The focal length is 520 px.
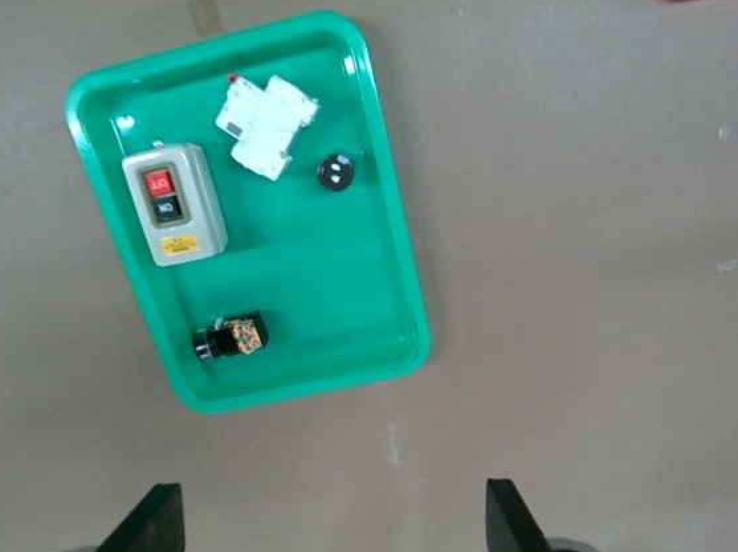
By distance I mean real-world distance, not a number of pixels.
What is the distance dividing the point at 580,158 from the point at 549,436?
11.72 inches

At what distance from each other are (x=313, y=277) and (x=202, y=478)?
279 millimetres

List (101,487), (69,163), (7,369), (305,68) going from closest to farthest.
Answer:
1. (305,68)
2. (69,163)
3. (7,369)
4. (101,487)

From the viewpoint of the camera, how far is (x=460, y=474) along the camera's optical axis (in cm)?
57.5

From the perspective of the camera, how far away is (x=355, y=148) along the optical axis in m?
0.470

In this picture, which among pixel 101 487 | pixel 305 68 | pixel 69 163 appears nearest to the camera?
pixel 305 68

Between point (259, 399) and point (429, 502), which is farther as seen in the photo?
point (429, 502)

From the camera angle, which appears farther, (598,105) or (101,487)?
(101,487)

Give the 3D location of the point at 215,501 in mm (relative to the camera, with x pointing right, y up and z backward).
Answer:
(-180, -264, -589)

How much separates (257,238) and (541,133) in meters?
0.280

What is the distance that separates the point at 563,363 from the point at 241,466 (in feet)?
1.224

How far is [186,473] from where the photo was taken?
22.78 inches

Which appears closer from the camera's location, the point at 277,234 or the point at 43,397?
the point at 277,234

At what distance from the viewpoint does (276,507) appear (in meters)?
0.591

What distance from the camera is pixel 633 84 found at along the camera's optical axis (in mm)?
455

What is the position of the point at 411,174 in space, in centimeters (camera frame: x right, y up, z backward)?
(3.9, 9.4, -47.9)

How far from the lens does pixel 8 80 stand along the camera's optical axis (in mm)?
459

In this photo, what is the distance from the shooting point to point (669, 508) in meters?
0.586

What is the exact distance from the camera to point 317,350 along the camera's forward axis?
0.530 metres

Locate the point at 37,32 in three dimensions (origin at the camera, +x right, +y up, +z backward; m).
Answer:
(-0.285, 0.210, -0.448)

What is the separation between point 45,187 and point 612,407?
61.6 centimetres

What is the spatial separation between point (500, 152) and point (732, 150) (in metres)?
0.212

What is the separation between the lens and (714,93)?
456mm
